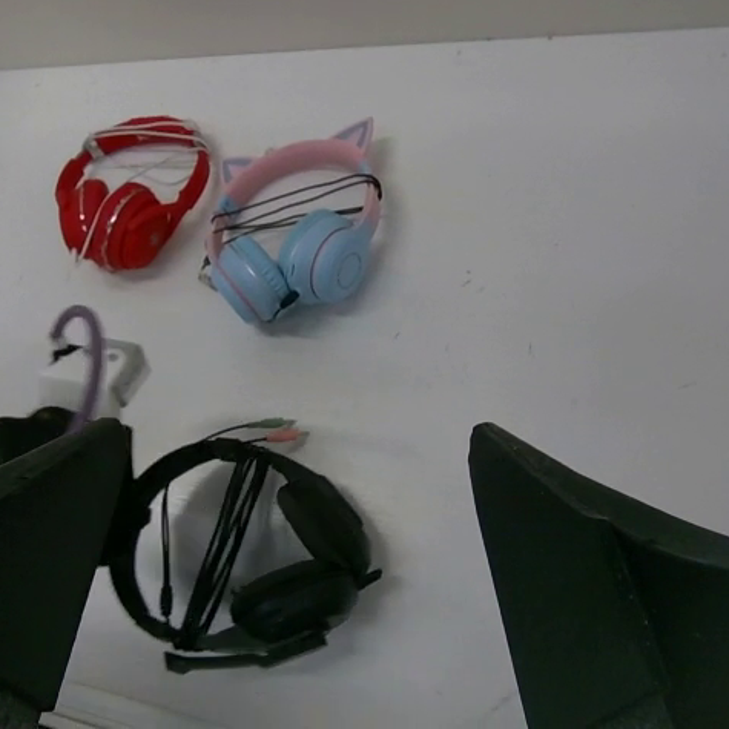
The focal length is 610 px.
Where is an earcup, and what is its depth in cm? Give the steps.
Pixel: (247, 277)
Edge pixels: (222, 250), (279, 313)
Span in pixels = sqrt((279 - 222)^2 + (313 - 250)^2) = 85 px
Physical span ≈ 7.7 cm
Depth = focal length * physical span / span in pixels = 610 * 7.7 / 85 = 55.3 cm
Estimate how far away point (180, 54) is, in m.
0.751
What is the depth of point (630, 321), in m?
0.506
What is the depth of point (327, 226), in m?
0.526
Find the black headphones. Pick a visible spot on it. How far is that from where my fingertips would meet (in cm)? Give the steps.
Where the fingertips would meet: pixel (293, 433), depth ≈ 14.9 cm
Black headphones: pixel (284, 613), depth ≈ 41.3 cm
Ahead = object depth - fingertip depth = 41.3 - 14.9 = 26.4 cm
Right of the fingertips ≈ -1.7 cm
Down from the fingertips ≈ 15.8 cm
Total distance = sqrt(ahead^2 + right^2 + down^2) = sqrt(26.4^2 + (-1.7)^2 + 15.8^2) = 30.8 cm
